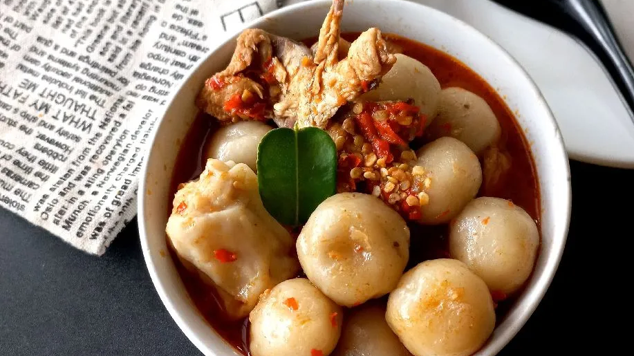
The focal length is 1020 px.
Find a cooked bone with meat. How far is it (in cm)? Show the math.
Pixel: (296, 73)
Edges: (197, 103), (385, 46)
Size in the image = √((385 − 197)² + (103 − 46)²) = 196 px
Real size ≈ 6.1 cm
Depth = focal length × real size ÷ size in the image = 1020 × 6.1 ÷ 196 = 31.7 cm
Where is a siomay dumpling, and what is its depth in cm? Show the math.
Pixel: (230, 235)
Edges: (199, 177), (261, 293)
Size in the image = √((261 − 199)² + (293 − 177)²) = 132 px
Real size ≈ 3.9 cm
Depth = focal length × real size ÷ size in the image = 1020 × 3.9 ÷ 132 = 30.1 cm
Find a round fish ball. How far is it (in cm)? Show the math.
Pixel: (354, 248)
Edges: (319, 288), (388, 207)
Size in the image = √((388 − 319)² + (288 − 207)²) = 106 px
Real size ≈ 3.0 cm
Depth = focal length × real size ÷ size in the image = 1020 × 3.0 ÷ 106 = 28.9 cm
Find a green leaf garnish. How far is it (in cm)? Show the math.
Pixel: (296, 173)
Edges: (285, 224), (306, 126)
Size in the image = √((306 − 285)² + (224 − 126)²) = 100 px
Real size ≈ 3.0 cm
Depth = focal length × real size ÷ size in the image = 1020 × 3.0 ÷ 100 = 30.6 cm
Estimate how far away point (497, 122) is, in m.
0.326
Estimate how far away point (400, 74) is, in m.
0.313
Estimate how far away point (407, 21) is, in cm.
32.6
